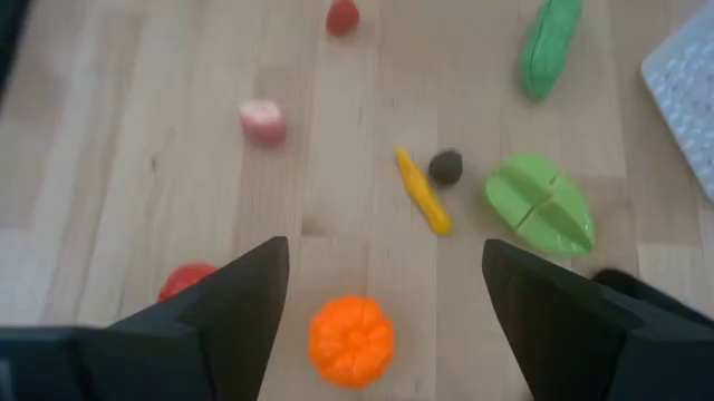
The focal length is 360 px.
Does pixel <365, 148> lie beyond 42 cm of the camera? no
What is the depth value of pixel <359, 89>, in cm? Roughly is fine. 28
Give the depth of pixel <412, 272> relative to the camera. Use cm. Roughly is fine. 25
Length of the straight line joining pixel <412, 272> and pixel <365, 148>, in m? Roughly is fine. 0.09
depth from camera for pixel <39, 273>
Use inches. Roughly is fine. 9
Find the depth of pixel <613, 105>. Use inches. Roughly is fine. 11
